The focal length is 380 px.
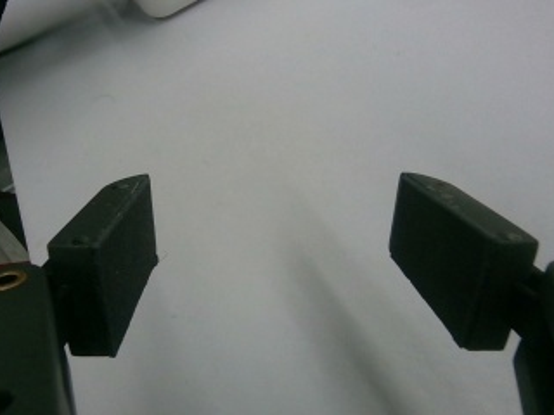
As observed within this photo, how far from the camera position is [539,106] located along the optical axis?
0.646 ft

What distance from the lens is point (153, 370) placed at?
15.2 centimetres

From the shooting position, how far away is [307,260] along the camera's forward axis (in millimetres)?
169

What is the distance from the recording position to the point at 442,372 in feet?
0.447

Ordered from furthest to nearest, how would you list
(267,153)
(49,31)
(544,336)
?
1. (49,31)
2. (267,153)
3. (544,336)

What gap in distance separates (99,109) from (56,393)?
0.846 feet

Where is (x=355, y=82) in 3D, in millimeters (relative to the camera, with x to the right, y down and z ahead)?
(47, -76, 230)

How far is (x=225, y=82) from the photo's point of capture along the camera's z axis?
0.254 m

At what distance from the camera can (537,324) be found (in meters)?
0.071

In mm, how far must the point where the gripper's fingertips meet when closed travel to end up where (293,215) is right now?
72

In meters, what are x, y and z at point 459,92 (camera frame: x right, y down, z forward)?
(0.098, -0.062, 0.211)

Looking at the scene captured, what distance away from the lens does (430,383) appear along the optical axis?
135 millimetres

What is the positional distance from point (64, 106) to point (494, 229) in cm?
29.7

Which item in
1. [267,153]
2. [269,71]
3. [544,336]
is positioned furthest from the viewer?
[269,71]

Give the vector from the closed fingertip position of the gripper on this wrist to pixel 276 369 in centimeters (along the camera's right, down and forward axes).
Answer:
(0.0, 5.6, 3.2)

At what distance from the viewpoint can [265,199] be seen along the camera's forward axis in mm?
192

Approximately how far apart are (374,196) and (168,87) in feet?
0.550

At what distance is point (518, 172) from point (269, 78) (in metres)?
0.150

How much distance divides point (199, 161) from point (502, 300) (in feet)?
0.559

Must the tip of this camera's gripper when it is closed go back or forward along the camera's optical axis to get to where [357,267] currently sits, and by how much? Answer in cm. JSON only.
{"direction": "forward", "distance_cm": 5.1}

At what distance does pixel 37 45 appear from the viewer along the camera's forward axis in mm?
342

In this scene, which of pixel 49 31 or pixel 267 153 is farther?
pixel 49 31

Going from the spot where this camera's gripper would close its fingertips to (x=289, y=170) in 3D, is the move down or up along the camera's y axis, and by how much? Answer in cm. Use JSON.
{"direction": "up", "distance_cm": 2.6}

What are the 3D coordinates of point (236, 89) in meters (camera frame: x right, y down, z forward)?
(-0.027, -0.078, 0.247)

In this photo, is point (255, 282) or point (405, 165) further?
point (405, 165)

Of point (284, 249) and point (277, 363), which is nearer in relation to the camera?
point (277, 363)

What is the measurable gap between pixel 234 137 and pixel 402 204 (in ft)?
0.451
